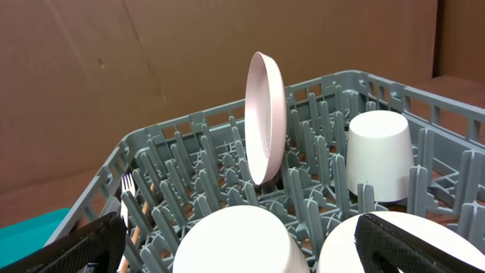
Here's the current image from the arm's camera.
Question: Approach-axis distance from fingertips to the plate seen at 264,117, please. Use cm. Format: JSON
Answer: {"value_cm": 29.3}

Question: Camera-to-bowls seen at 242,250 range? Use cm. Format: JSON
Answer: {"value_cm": 18.1}

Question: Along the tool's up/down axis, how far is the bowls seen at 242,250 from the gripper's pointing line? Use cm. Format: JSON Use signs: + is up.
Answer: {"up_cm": -8.1}

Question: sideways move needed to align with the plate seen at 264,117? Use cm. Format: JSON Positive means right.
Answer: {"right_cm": 3.6}

